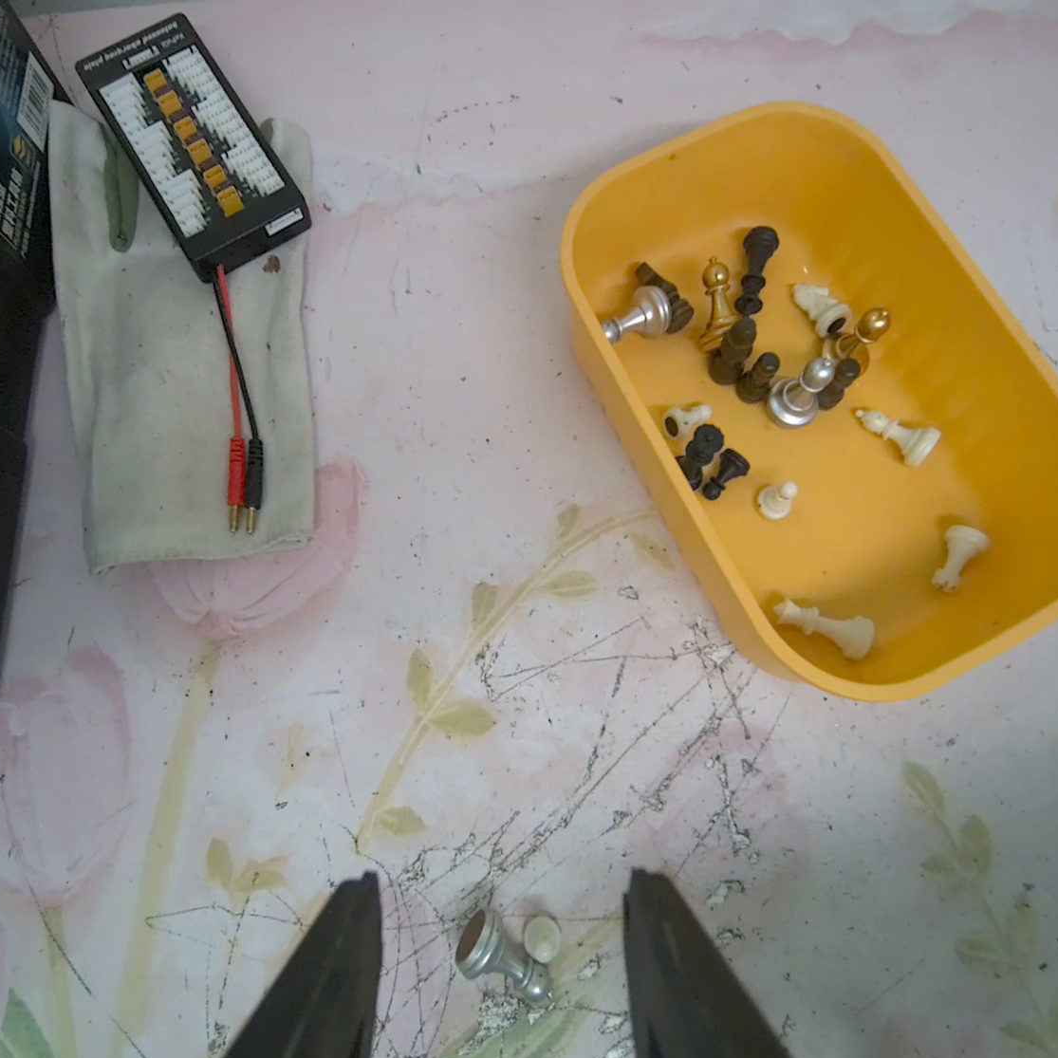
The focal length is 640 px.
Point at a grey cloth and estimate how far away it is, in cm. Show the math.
Pixel: (139, 314)
Endpoints: (63, 338), (302, 325)
Size in the image = √((302 - 63)² + (338 - 325)²) = 239 px
True size ≈ 11.9 cm
Distance = focal length · true size / size in the image = 640 · 11.9 / 239 = 31.9 cm
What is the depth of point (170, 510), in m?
0.30
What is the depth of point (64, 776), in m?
0.29
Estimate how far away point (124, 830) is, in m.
0.29
